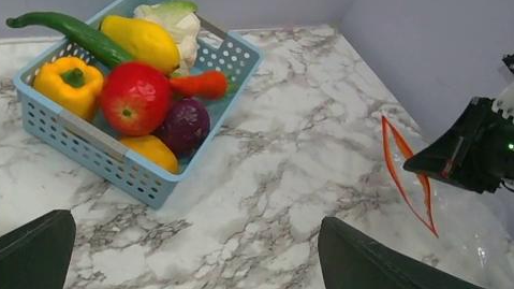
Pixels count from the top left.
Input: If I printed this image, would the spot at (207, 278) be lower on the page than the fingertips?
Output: Yes
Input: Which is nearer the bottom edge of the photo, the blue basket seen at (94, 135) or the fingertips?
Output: The fingertips
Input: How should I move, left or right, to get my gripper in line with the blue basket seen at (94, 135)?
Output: Left
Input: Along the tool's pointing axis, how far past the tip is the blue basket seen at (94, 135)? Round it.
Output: Approximately 22cm
